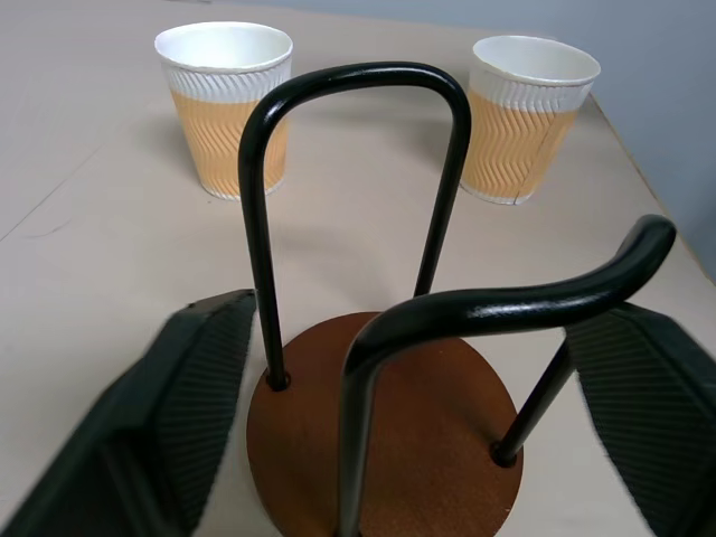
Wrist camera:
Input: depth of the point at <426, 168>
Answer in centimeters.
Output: 31.2 cm.
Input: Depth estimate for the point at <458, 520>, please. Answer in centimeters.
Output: 14.7 cm.
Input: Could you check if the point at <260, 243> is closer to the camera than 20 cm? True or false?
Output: True.
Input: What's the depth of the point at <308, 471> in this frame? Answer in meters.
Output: 0.156 m.
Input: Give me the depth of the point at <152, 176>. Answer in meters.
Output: 0.287 m.
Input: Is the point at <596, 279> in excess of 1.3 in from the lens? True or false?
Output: True.
